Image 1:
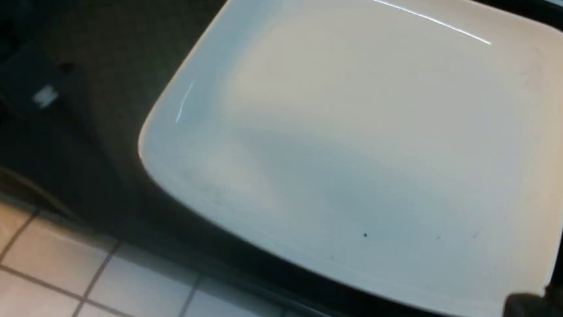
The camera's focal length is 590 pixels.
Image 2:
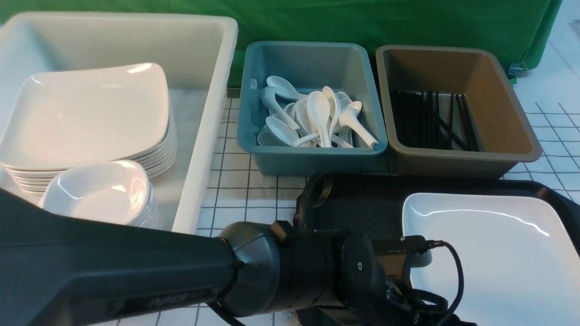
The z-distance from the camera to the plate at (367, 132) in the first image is 392 mm.
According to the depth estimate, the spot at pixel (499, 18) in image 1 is 443 mm from the camera.
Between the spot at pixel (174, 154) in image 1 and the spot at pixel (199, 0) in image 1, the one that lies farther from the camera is the spot at pixel (199, 0) in image 1.
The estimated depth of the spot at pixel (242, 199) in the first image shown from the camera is 357 mm.
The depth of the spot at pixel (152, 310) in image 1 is 319 mm.
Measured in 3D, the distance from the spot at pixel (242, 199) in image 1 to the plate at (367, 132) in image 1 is 97 mm.
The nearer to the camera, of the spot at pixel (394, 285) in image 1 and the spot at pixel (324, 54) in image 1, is the spot at pixel (394, 285) in image 1.
